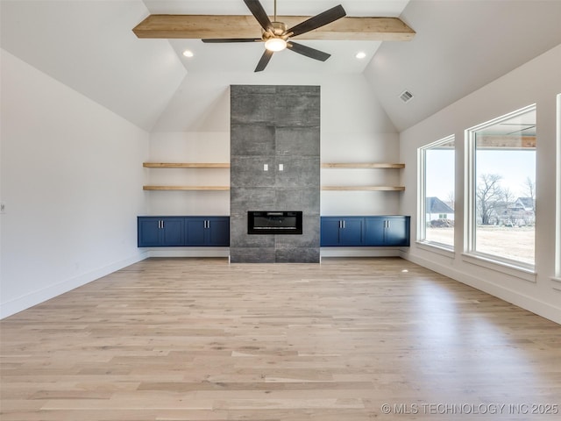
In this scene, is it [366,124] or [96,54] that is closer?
[96,54]

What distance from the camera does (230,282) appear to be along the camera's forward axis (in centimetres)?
412

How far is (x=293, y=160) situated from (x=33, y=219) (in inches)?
162

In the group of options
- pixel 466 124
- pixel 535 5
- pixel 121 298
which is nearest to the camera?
pixel 535 5

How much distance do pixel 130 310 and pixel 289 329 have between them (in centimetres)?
185

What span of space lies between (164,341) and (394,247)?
5286 millimetres

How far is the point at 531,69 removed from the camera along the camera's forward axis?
2.99 meters

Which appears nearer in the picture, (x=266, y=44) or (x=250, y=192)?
(x=266, y=44)

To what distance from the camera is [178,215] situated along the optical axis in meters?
6.25

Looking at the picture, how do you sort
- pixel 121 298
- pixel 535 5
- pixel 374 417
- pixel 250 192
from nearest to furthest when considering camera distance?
pixel 374 417
pixel 535 5
pixel 121 298
pixel 250 192

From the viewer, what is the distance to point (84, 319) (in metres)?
2.79

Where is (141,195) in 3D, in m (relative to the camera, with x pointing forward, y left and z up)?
(5.94, 3.09, 0.34)

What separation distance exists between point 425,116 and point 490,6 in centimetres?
232

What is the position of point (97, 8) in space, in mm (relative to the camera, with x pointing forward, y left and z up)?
(3189, 2180, 2410)

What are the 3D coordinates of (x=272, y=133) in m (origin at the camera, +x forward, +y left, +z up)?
(5.48, 0.17, 1.57)

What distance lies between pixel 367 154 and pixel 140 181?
5233mm

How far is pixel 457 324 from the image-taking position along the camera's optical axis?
8.78ft

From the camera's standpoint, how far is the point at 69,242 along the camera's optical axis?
12.4ft

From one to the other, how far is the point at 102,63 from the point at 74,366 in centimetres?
388

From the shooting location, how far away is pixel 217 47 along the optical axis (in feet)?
14.8

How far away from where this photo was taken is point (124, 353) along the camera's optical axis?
2146 mm

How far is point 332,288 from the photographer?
12.6ft

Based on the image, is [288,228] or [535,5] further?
[288,228]
